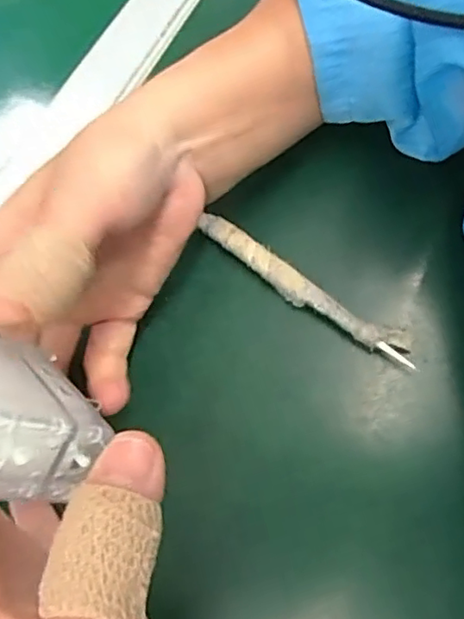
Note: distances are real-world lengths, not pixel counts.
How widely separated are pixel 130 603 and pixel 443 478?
0.160 metres

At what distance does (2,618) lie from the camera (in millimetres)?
153

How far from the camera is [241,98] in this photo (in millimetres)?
250

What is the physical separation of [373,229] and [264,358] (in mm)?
91

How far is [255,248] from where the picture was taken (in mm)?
283

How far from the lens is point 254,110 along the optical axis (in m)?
0.254

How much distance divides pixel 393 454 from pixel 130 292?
0.445 ft

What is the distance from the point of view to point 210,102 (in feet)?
0.804

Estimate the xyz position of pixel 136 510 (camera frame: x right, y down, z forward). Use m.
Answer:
(-0.020, 0.046, 0.140)

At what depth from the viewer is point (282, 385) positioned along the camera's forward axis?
26.8cm

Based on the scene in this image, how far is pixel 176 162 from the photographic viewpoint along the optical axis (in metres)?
0.238

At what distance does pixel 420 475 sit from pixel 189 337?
4.79 inches

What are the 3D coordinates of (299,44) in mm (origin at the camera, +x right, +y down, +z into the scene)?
(33, -121, 259)

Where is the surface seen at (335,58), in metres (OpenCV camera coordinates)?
(0.050, -0.116, 0.260)

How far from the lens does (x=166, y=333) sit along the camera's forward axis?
277 mm

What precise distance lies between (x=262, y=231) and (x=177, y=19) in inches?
6.49

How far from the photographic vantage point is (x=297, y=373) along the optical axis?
0.268 meters

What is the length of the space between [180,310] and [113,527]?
0.153 metres
